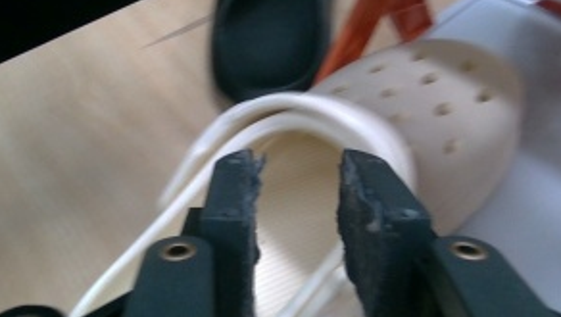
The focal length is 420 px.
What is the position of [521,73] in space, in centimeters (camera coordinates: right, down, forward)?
(17.4, -6.1, 30.9)

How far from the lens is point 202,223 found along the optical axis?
0.078 m

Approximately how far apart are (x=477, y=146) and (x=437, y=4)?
234mm

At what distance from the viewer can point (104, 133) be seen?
11.74 inches

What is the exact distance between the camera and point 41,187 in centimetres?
27.1

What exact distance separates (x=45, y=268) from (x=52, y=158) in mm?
84

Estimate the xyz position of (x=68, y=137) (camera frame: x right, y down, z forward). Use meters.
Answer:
(-0.155, -0.015, 0.297)

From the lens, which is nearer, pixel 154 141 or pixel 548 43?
pixel 154 141

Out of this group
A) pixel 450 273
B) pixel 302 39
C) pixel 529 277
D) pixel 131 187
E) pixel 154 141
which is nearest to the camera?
pixel 450 273

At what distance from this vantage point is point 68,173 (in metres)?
0.277

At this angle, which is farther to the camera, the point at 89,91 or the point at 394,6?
the point at 89,91

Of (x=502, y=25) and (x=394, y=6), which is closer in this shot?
(x=394, y=6)

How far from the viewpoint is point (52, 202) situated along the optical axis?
263 mm

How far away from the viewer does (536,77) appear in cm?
30.5

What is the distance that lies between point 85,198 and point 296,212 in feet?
0.489

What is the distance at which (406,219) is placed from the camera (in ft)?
0.242

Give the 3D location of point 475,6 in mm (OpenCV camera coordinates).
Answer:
(166, -129, 363)

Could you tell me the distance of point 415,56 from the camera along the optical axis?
228 mm

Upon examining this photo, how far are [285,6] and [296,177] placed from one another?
20.1cm

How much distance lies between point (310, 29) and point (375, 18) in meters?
0.063

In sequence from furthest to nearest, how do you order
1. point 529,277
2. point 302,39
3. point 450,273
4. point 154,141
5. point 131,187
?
point 302,39, point 154,141, point 131,187, point 529,277, point 450,273

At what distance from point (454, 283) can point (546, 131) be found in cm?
25.8

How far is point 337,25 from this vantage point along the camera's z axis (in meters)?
0.370
